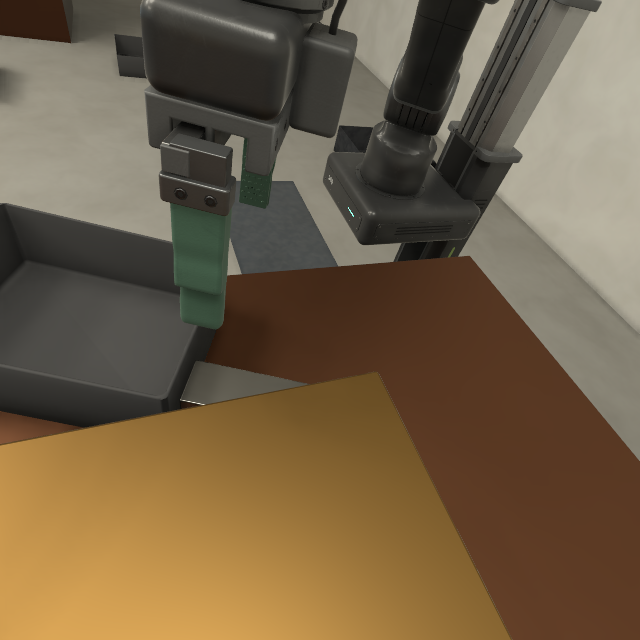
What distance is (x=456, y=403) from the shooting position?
1.695ft

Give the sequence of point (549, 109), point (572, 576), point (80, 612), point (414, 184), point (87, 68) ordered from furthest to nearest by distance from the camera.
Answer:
point (87, 68) > point (549, 109) > point (414, 184) > point (572, 576) > point (80, 612)

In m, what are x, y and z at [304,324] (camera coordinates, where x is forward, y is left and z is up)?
(0.552, 0.021, -0.006)

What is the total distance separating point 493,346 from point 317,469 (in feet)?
1.466

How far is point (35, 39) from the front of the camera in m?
3.161

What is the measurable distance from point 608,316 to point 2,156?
11.132 ft

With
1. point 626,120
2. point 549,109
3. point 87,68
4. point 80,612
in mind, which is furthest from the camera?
point 87,68

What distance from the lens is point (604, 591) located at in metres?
0.402

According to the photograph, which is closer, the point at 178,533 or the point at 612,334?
the point at 178,533

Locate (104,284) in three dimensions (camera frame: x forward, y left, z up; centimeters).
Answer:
(52.0, 27.4, 4.5)

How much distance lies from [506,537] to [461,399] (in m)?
0.160

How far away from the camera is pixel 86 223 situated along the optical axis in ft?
1.523

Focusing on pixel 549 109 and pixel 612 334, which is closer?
pixel 612 334

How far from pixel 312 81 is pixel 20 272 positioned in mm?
500

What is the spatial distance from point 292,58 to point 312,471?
7.94 inches

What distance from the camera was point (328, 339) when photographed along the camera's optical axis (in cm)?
54.3

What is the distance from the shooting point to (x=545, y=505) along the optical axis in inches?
17.69

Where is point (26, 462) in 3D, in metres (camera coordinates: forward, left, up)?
(0.208, 0.150, -0.073)

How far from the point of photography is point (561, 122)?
8.234ft

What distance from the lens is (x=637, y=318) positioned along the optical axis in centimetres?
224.9

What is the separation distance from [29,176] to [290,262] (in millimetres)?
1396

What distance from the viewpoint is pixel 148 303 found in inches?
20.24
